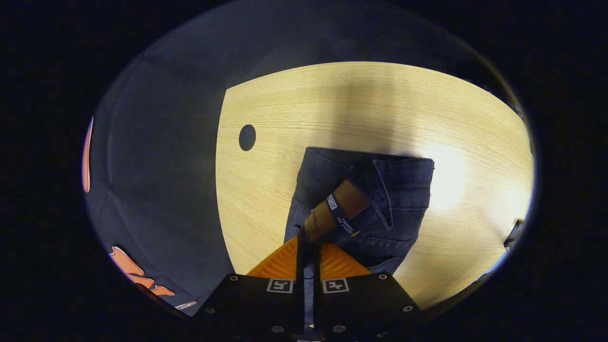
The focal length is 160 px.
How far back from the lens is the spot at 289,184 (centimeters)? 23.5cm
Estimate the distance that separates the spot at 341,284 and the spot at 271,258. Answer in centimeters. 5.8cm
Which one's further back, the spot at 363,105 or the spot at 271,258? the spot at 363,105
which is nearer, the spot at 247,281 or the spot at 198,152 the spot at 247,281
